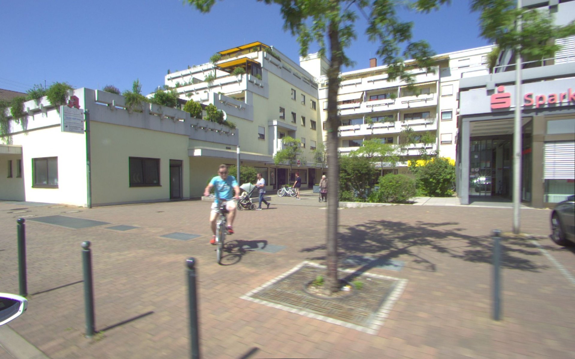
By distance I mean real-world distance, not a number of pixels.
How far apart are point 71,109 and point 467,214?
1597cm

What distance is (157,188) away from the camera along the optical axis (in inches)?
661

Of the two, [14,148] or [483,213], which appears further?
[14,148]

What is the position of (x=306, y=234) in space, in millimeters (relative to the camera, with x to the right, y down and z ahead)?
(463, 1176, 7185)

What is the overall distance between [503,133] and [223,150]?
16.0 m

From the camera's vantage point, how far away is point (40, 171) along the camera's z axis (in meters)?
16.5

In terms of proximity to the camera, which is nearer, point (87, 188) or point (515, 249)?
point (515, 249)

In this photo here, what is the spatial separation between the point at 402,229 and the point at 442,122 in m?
31.8

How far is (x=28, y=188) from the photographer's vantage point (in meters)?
16.7

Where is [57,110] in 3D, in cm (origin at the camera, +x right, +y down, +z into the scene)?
(-1153, -357, 1473)

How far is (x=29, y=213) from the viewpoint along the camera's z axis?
457 inches

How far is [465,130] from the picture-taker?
11691 mm

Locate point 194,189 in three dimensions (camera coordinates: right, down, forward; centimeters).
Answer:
(-646, 29, 2045)

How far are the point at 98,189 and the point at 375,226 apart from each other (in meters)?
12.9

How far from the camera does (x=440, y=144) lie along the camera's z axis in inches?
1361

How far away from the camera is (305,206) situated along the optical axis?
48.0 ft

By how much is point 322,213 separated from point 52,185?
14130 mm

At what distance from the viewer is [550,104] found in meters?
10.4

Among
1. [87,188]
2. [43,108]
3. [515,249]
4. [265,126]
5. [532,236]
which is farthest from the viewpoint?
[265,126]

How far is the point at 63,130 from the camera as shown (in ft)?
48.2

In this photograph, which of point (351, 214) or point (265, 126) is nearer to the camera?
point (351, 214)

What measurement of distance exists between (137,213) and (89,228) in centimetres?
318

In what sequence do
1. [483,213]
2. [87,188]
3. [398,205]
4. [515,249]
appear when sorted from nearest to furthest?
1. [515,249]
2. [483,213]
3. [398,205]
4. [87,188]
